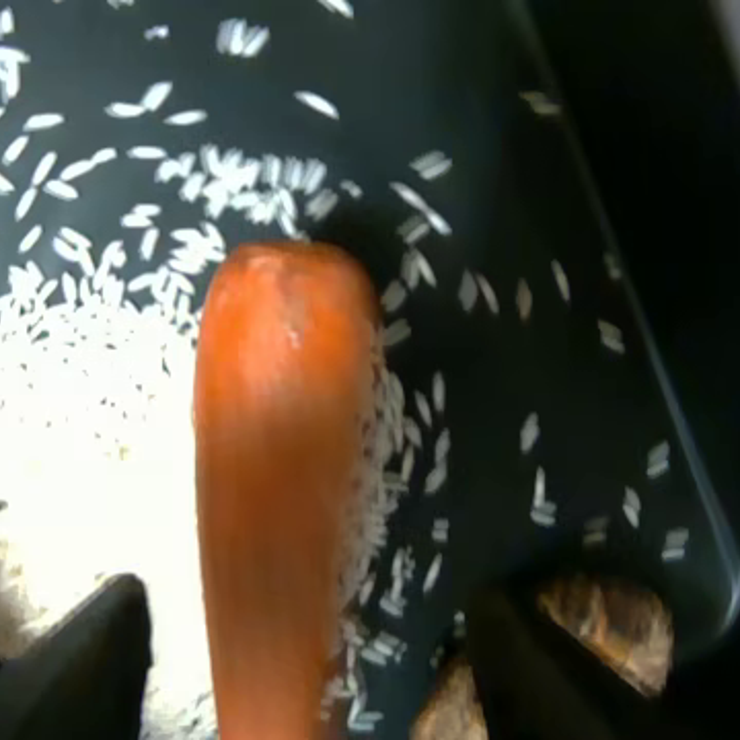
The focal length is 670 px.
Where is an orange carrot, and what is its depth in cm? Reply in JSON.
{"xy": [284, 371], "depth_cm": 9.5}
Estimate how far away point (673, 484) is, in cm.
16.5
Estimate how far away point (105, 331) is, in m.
0.145
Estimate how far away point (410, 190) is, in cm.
14.9
